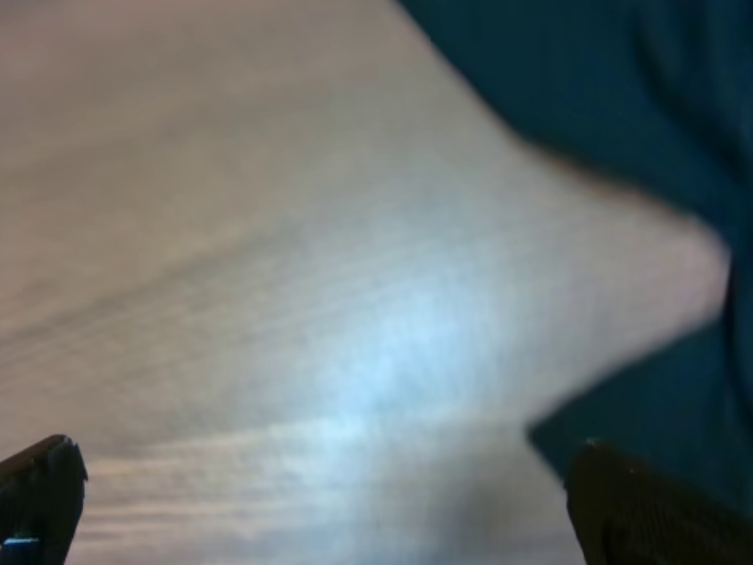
How would the gripper need to translate, in its own coordinates, for its tips to touch the black garment at <624, 75>?
16.9 cm to the right, 5.3 cm up, 24.2 cm forward.
